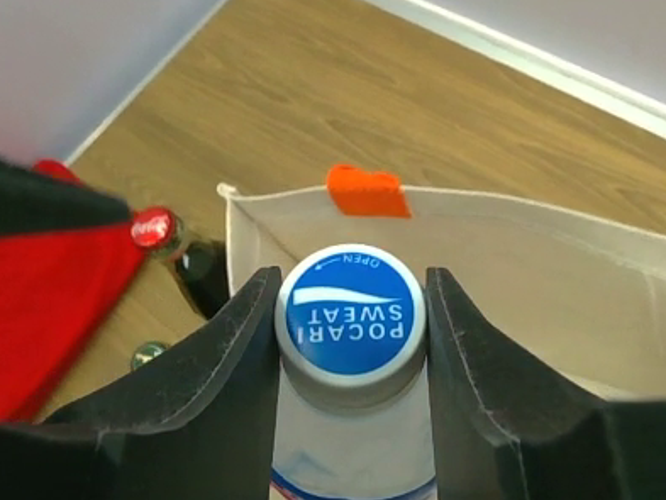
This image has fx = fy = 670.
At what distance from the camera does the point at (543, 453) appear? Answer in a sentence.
The camera's distance to the point at (543, 453) comes out to 1.7 inches.

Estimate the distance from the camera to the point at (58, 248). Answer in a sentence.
The point at (58, 248) has a depth from the camera of 27.5 inches.

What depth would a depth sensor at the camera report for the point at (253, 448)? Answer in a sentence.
The range from the camera to the point at (253, 448) is 4.4 inches.

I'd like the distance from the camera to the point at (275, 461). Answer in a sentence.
The distance from the camera to the point at (275, 461) is 6.1 inches.

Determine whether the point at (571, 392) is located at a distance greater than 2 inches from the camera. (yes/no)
yes

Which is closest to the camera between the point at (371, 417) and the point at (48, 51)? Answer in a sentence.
Measured from the camera, the closer of the point at (371, 417) and the point at (48, 51) is the point at (371, 417).

